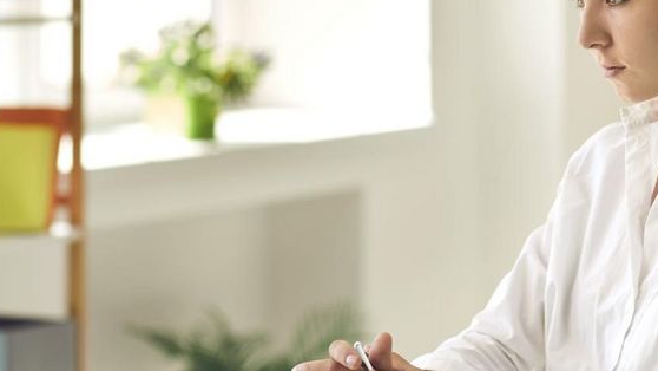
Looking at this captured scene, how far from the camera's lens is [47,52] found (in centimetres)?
462

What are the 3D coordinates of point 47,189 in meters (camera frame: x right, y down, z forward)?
(-0.50, 0.01, 3.66)

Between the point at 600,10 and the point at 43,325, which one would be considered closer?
the point at 600,10

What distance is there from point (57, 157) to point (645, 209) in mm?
1667

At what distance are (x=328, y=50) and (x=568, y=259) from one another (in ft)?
9.62

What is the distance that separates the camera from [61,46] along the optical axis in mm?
4634

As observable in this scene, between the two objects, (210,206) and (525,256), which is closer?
(525,256)

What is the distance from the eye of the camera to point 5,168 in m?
3.65

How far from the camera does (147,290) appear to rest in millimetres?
4601

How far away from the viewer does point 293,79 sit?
17.2 ft

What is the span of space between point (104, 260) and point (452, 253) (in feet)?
4.20

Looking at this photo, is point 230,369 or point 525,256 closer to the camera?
point 525,256

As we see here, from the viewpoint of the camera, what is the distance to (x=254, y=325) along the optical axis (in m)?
4.97

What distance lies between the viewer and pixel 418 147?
5.23 meters

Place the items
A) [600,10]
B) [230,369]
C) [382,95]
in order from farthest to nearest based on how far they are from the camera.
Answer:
[382,95], [230,369], [600,10]

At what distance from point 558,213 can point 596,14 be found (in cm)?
28

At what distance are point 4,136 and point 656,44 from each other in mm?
1815

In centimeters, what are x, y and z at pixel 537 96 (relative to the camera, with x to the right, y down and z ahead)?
(56, -24, 543)

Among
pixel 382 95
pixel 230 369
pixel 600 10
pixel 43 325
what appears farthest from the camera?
pixel 382 95

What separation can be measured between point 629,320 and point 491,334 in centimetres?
20

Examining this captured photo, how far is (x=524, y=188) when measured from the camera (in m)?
5.47

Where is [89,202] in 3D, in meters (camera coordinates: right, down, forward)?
(-0.49, 0.03, 4.15)

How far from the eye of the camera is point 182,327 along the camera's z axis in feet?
15.5
